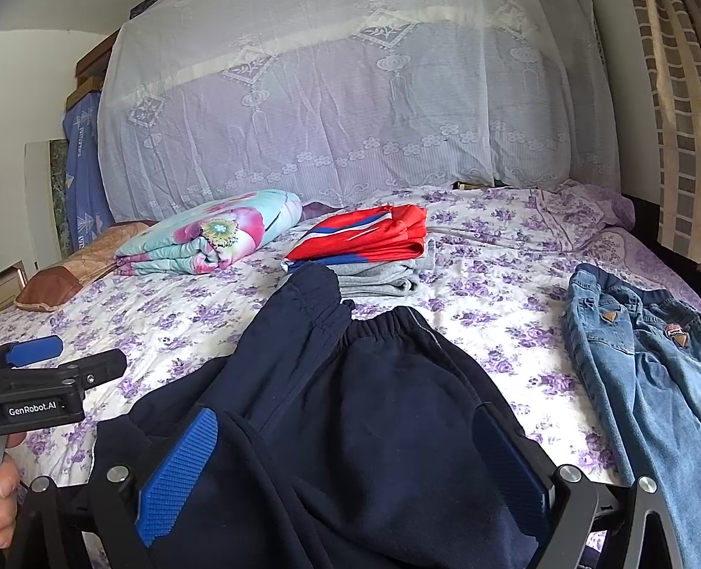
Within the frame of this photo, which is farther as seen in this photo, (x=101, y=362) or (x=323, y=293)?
(x=323, y=293)

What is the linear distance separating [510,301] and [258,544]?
17.47 inches

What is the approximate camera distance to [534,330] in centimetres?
36.1

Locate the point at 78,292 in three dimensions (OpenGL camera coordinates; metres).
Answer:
(-0.742, 0.004, -0.642)

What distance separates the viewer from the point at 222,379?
0.845 ft

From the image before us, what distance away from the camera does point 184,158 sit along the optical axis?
97.8 centimetres

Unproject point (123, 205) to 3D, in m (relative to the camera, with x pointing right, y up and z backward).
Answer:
(-0.945, 0.357, -1.069)

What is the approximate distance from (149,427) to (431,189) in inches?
32.11

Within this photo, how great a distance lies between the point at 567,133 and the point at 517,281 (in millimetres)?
573

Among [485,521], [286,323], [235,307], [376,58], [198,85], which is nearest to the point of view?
[485,521]

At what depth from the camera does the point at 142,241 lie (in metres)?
0.727

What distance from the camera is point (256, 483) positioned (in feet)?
0.600

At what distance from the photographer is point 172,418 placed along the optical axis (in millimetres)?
245

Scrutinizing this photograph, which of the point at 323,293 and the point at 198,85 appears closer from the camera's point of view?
the point at 323,293

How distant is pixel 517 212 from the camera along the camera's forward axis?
731 millimetres

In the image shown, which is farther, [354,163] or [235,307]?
[354,163]

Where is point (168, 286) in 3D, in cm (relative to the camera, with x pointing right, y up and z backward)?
(-38.5, 0.3, -60.4)

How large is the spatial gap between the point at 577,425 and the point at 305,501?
0.762 feet

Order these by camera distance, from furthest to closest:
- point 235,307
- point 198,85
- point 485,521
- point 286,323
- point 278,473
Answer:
1. point 198,85
2. point 235,307
3. point 286,323
4. point 278,473
5. point 485,521

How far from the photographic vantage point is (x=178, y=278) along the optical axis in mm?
648

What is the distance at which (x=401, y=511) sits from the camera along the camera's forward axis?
0.154 metres

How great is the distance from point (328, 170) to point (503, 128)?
52.7 cm

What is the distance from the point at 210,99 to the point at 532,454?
1185 mm
